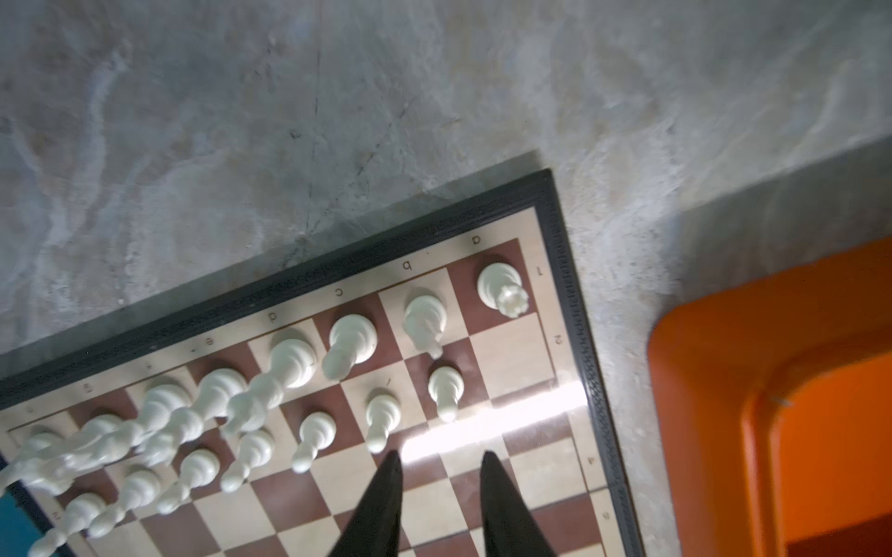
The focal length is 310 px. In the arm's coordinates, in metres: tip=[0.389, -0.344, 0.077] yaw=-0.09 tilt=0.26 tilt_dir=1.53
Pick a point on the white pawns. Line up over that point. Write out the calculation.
White pawns: pixel (445, 390)
Where the gripper would land: (437, 401)
Error right in the picture ≈ 0.003 m
Error up in the picture ≈ 0.000 m
Picture right, in the arm's axes = (cos(yaw), sin(yaw)) = (cos(-0.09), sin(-0.09)) = (0.996, -0.090)
Picture up, in the arm's axes = (-sin(yaw), cos(yaw)) = (0.090, 0.996)
Move = error right · picture right + error up · picture up = 0.003 · (0.996, -0.090) + 0.000 · (0.090, 0.996) = (0.003, 0.000) m
New position = tip + move = (0.389, -0.344) + (0.003, 0.000) = (0.392, -0.344) m
Distance to move = √(0.003² + 0.000²) = 0.003 m
Lined up before moving (within 0.02 m)? 0.003 < 0.02, so yes
